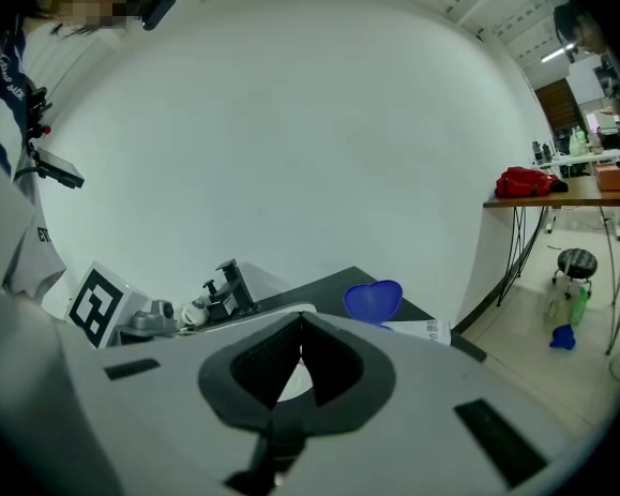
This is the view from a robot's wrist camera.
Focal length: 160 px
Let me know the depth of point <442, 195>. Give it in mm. 624 millimetres
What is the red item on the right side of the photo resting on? It is resting on a wooden-topped table.
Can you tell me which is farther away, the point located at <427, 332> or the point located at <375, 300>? the point located at <375, 300>
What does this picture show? A wide-angle view past a gripper shows a dark tabletop with a blue heart-shaped object against a white wall, with a person partly visible at the left and a room with tables and a stool at the right.
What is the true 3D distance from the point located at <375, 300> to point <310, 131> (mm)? 579 millimetres
